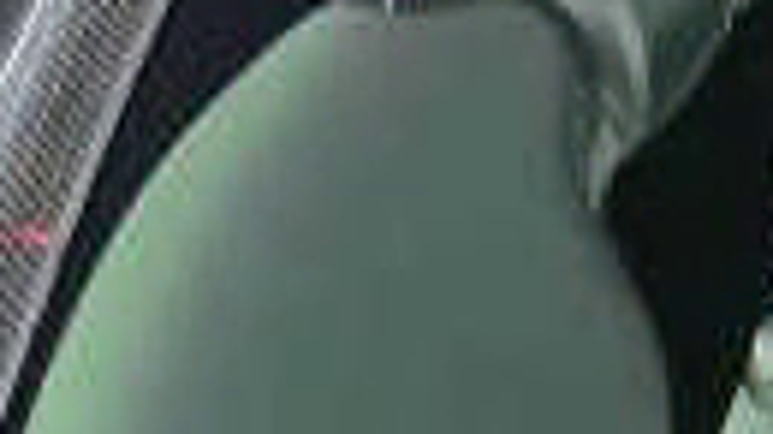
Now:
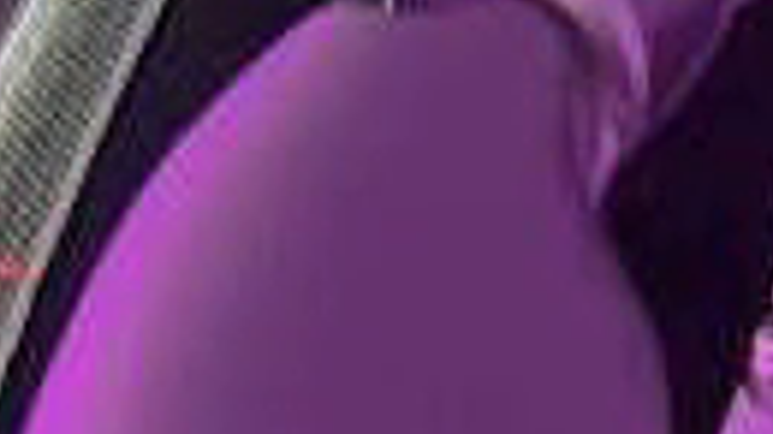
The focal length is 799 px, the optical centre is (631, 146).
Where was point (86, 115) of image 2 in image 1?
[107, 86]
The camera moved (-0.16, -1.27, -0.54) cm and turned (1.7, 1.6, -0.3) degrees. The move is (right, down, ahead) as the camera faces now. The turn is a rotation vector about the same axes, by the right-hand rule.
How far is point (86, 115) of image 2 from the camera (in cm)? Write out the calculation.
Match in image 1: (107, 86)
Lens distortion: too large to triangulate
Estimated depth ≈ 143.9 cm
